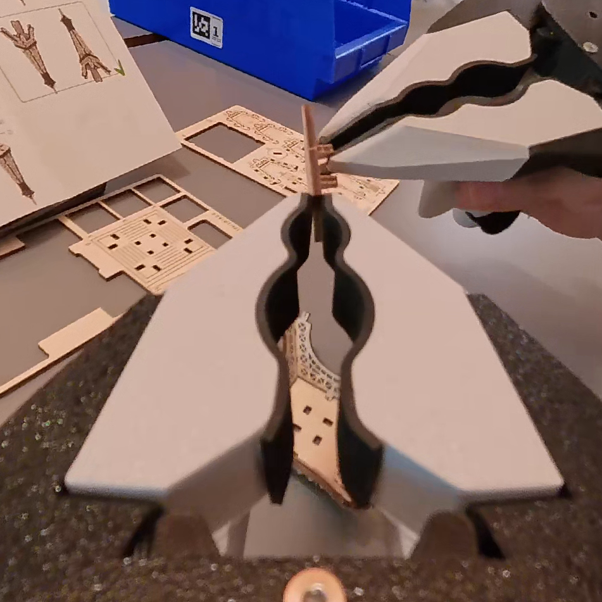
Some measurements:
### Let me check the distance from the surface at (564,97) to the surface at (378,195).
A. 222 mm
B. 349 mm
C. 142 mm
A

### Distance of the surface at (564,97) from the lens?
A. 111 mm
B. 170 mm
B

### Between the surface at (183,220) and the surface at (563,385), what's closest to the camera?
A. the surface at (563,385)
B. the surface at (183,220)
A

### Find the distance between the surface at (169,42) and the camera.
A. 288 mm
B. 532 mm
B

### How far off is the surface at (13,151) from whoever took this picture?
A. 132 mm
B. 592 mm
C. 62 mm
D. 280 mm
D

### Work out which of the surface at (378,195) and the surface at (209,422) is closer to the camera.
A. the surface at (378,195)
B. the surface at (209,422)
B

